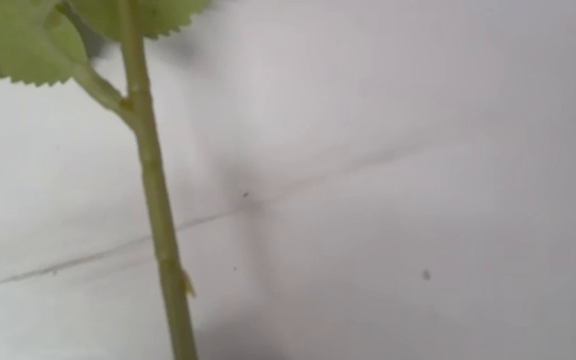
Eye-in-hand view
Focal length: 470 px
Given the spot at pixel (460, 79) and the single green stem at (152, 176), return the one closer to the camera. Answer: the single green stem at (152, 176)
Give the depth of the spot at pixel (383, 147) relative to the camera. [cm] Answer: 10.6 cm
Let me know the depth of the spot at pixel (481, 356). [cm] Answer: 10.7 cm
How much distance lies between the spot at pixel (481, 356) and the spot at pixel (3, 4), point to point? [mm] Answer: 122 mm
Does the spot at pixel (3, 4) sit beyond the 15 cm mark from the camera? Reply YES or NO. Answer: NO
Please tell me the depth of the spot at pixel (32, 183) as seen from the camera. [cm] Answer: 9.9 cm
